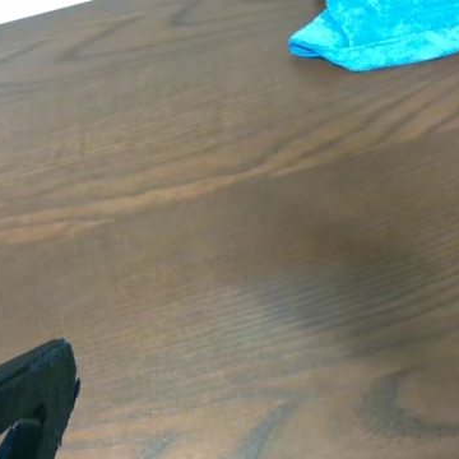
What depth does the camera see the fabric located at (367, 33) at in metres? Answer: 0.412 m
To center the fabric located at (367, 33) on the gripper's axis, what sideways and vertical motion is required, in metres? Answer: 0.091 m to the right, then 0.077 m up
